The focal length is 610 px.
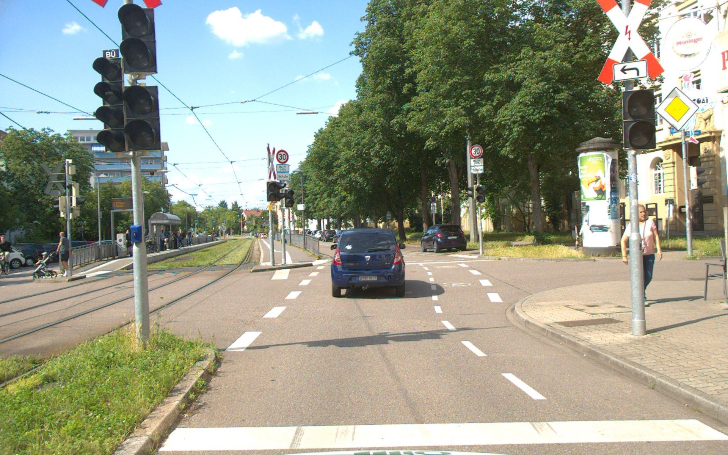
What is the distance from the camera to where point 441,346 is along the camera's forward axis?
8374 mm

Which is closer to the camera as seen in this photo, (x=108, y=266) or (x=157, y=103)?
(x=157, y=103)

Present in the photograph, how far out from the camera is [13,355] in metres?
8.11

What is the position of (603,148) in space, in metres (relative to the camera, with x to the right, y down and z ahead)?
(8.87, -2.74, 23.26)

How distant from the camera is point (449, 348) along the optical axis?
797cm

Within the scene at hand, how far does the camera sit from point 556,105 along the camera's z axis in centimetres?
2553

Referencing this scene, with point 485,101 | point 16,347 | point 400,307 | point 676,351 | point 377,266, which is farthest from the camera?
point 485,101

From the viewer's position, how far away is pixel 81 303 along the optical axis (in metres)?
14.1

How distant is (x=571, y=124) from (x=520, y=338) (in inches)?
758

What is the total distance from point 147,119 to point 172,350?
264 centimetres

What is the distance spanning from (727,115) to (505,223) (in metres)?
67.9

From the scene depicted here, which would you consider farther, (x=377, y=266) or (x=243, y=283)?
(x=243, y=283)

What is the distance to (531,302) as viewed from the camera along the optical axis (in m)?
12.1

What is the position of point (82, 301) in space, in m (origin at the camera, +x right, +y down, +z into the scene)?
(-6.84, 1.76, 14.54)

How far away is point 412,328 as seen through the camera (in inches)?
382

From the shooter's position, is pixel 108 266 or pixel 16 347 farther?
pixel 108 266

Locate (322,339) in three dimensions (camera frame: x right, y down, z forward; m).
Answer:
(-0.68, 1.57, 8.68)

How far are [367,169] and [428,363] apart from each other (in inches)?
1598

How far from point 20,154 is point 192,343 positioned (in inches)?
2651

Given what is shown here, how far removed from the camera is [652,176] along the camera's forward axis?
3981 centimetres

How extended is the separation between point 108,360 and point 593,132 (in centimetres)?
2307

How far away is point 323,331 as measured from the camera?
9523 millimetres

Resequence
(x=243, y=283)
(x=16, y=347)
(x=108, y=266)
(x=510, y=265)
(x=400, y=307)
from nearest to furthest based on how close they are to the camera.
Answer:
(x=16, y=347), (x=400, y=307), (x=243, y=283), (x=510, y=265), (x=108, y=266)
